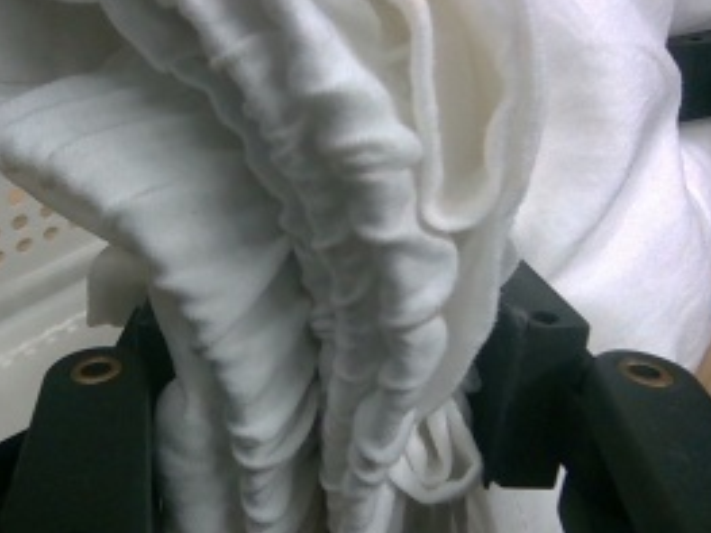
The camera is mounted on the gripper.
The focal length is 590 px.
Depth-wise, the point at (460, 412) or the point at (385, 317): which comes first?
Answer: the point at (385, 317)
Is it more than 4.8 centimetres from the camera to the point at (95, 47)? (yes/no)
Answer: yes
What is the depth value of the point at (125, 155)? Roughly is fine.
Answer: 6 centimetres
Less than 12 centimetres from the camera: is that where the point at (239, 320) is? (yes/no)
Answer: yes
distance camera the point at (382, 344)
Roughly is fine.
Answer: 7 centimetres
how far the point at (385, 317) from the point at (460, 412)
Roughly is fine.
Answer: 3 centimetres
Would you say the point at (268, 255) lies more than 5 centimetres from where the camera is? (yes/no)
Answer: yes
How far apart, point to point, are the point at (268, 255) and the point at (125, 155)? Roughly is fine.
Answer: 2 centimetres
